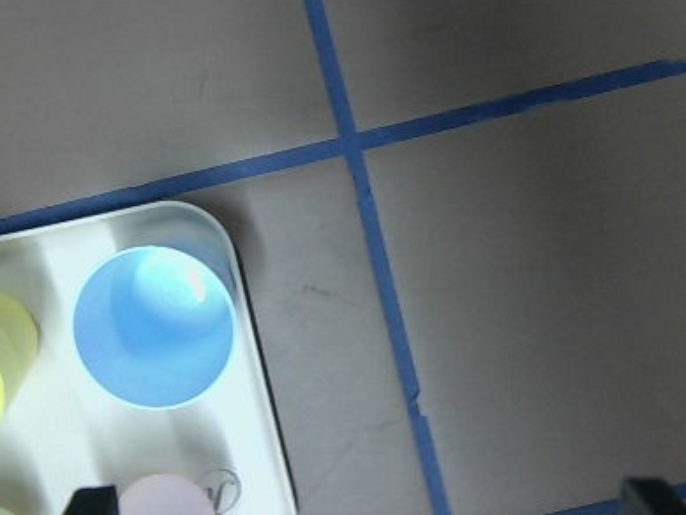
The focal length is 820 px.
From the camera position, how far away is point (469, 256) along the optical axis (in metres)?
0.460

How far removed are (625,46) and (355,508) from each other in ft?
0.983

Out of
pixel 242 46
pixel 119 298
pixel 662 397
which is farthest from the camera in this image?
pixel 662 397

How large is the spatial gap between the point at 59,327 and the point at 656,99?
351 mm

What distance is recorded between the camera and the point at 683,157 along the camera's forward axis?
45.4 cm

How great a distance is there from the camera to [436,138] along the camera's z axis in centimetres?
44.7

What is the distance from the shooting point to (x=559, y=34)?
43.9cm

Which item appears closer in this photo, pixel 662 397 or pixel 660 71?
pixel 660 71

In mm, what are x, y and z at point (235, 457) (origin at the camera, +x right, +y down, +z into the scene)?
(-61, 114, 471)

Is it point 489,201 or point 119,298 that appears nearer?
point 119,298

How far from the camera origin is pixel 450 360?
47.1 cm

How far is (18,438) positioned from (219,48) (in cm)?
24.8

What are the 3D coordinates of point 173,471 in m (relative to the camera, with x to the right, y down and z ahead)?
(-0.097, 0.122, 0.472)

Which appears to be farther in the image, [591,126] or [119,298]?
[591,126]

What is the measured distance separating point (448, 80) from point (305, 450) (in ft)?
0.736

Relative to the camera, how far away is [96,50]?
431 mm

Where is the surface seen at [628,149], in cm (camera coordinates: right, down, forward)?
(15.6, -6.0, 45.2)

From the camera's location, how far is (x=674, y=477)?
0.488 metres

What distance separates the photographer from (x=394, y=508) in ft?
1.594

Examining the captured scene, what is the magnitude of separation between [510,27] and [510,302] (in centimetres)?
15.1

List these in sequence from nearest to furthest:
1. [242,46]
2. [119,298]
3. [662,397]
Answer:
1. [119,298]
2. [242,46]
3. [662,397]

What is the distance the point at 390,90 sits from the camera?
442mm

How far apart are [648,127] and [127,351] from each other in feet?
0.981
